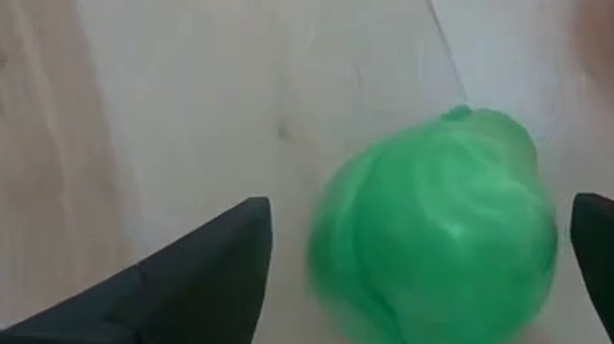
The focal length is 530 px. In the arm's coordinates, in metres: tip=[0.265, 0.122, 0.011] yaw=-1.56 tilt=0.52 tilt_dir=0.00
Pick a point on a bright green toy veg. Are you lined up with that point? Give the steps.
Bright green toy veg: pixel (433, 232)
Spot straight below the gripper: (423, 214)
Gap right in the image ≈ 0.001 m
Gap up in the image ≈ -0.003 m
Image right, in the arm's axes = (cos(yaw), sin(yaw)) = (cos(-1.56), sin(-1.56)) = (0.011, -1.000)
Image up, in the arm's axes = (-sin(yaw), cos(yaw)) = (1.000, 0.011)
Move = gap right × image right + gap up × image up = 0.001 × (0.011, -1.000) + (-0.003) × (1.000, 0.011) = (-0.003, -0.001) m
Target = tip + move = (0.265, 0.122) + (-0.003, -0.001) = (0.262, 0.121) m
Length of the move = √((-0.003)² + (-0.001)²) = 0.003 m
Lined up (within 0.02 m)? 0.003 < 0.02, so yes
